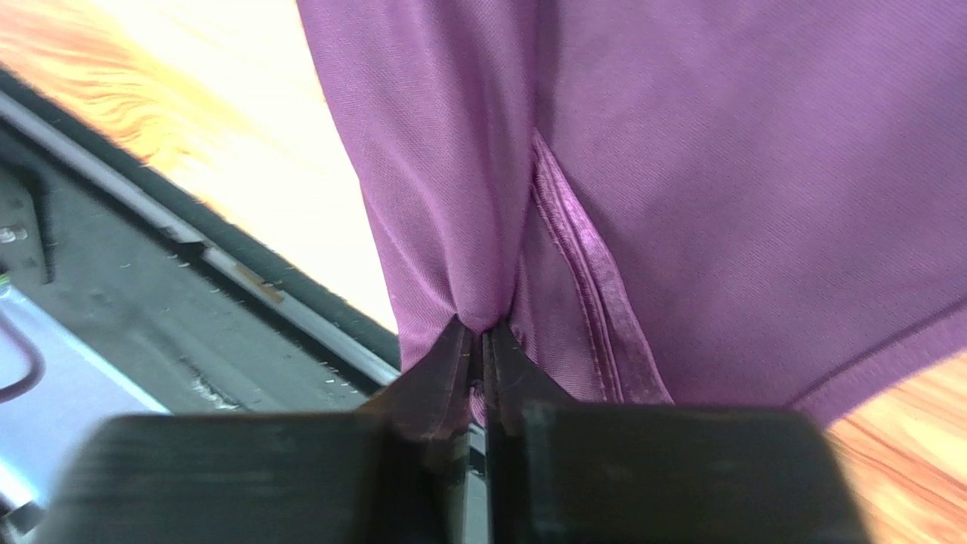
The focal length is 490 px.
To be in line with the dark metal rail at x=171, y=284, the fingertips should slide 14.8 cm to the left.
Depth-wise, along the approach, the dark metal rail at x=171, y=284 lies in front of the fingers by 6.1 cm.
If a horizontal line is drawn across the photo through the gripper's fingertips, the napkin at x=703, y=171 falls above it.
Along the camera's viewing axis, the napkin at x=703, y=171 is 11.3 cm out.
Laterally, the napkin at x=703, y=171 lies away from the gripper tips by 5.3 cm to the right.
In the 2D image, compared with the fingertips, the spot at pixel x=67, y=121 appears higher.
